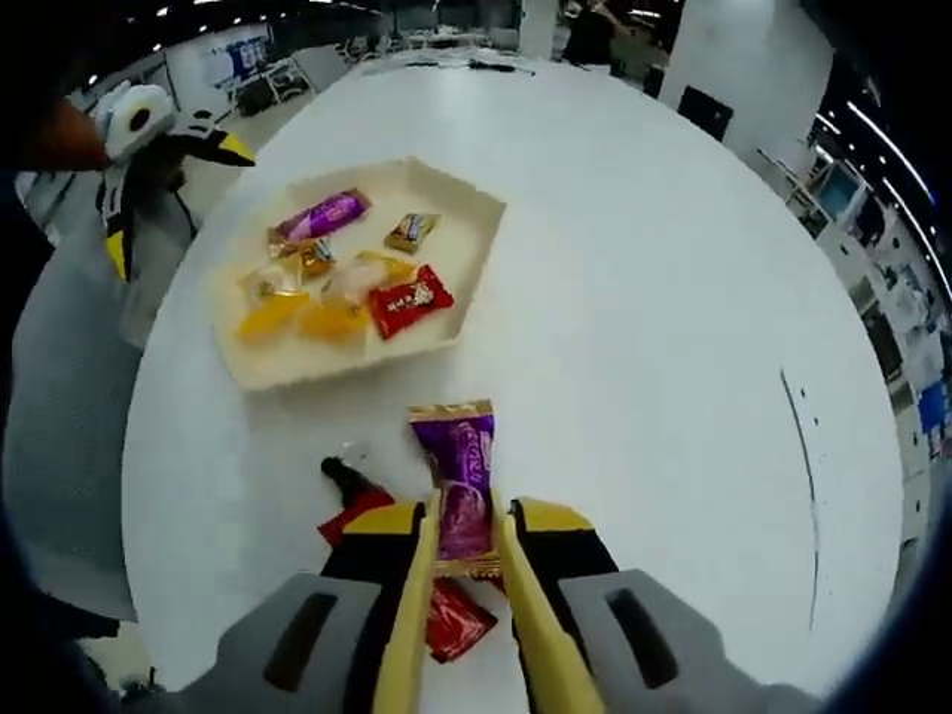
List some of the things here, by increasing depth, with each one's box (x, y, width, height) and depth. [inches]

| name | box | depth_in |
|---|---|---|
| red candy | [427, 579, 70, 84] | 3.9 |
| orange candy | [298, 300, 72, 45] | 6.4 |
| orange candy | [237, 293, 72, 51] | 6.4 |
| red candy | [367, 265, 87, 76] | 6.6 |
| small gold candy | [299, 239, 36, 41] | 7.6 |
| small gold candy | [384, 213, 55, 40] | 8.1 |
| beige paper tray | [210, 159, 296, 232] | 8.2 |

